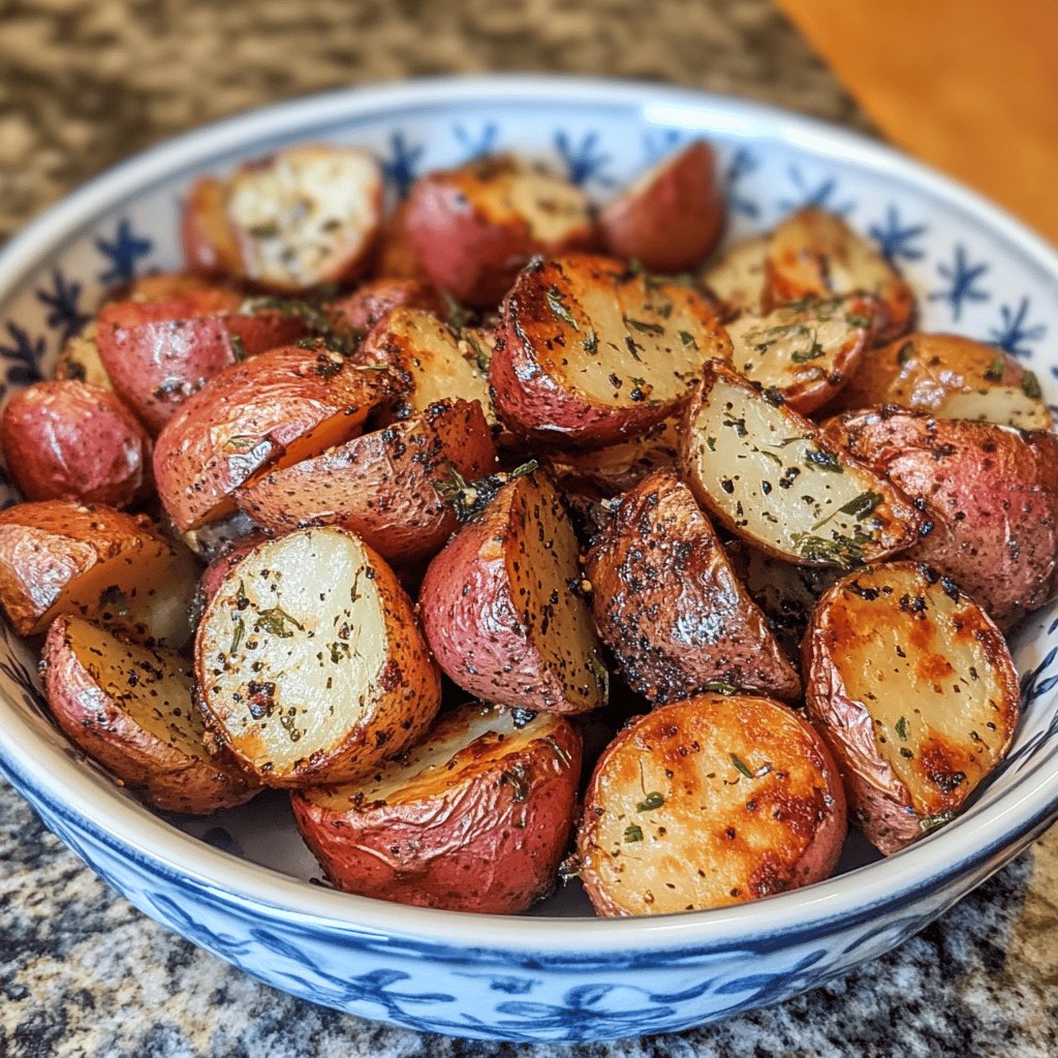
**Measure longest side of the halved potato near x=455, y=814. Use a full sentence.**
The object referred to as the halved potato near x=455, y=814 is roughly 0.045m long.

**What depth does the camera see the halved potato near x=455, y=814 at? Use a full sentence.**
From where the picture was taken, the halved potato near x=455, y=814 is about 0.297m away.

